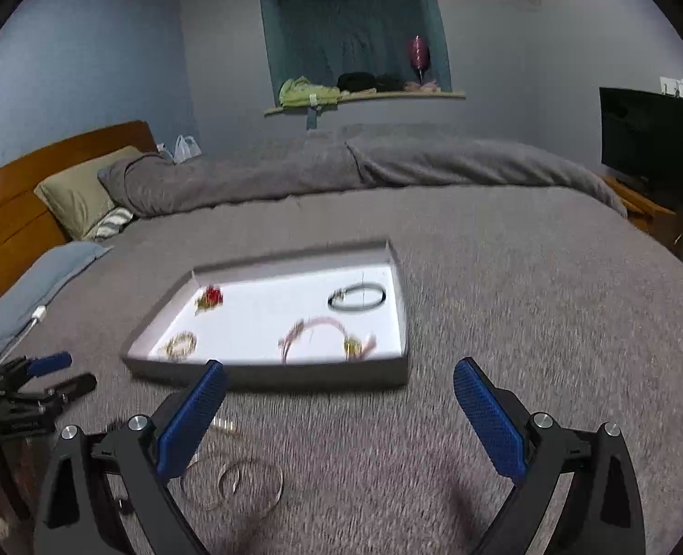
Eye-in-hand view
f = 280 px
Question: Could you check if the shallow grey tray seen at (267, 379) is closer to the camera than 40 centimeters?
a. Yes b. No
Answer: a. Yes

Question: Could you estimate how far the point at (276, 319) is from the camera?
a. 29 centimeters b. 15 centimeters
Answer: a. 29 centimeters

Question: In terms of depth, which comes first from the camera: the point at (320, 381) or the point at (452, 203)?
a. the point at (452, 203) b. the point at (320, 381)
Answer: b. the point at (320, 381)

